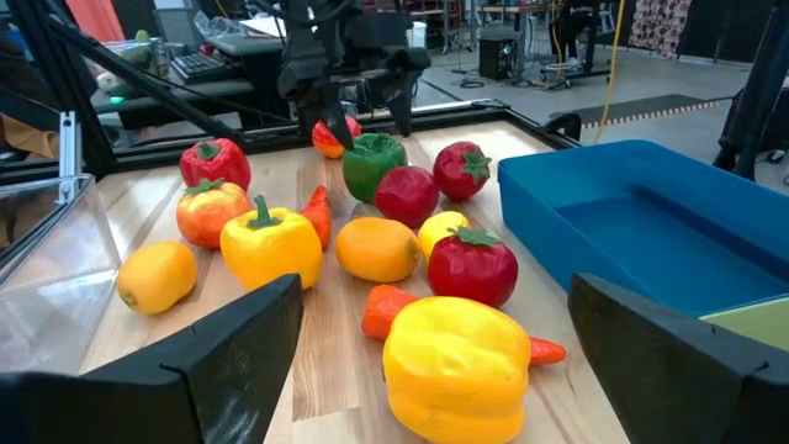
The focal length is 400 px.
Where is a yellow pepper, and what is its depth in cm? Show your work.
Position in the image: (459, 347)
Edges: (384, 370), (527, 370)
Size in pixels = 527 − 384 = 143 px
Actual size ≈ 7.7 cm
Depth = focal length × actual size ÷ size in pixels = 400 × 7.7 ÷ 143 = 21.5 cm
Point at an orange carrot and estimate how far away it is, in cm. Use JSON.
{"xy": [549, 353], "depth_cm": 26.3}
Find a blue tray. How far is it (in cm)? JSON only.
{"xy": [625, 213], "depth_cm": 43.8}
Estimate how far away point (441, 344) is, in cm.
20.9
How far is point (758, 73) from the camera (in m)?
1.925
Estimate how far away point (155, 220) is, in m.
0.514
